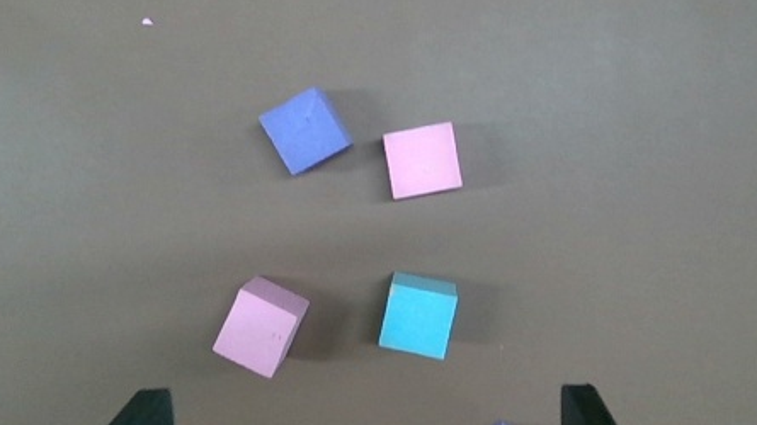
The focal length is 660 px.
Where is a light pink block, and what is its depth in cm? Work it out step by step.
Location: (256, 339)
Edge pixels: (242, 364), (280, 286)
Span in pixels = sqrt((280 - 242)^2 + (364 - 286)^2) = 87 px
Real span ≈ 7.8 cm
Depth = focal length * real span / span in pixels = 660 * 7.8 / 87 = 59.2 cm
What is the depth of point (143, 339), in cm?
65.9
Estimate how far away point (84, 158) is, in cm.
65.9
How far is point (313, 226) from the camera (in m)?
0.654
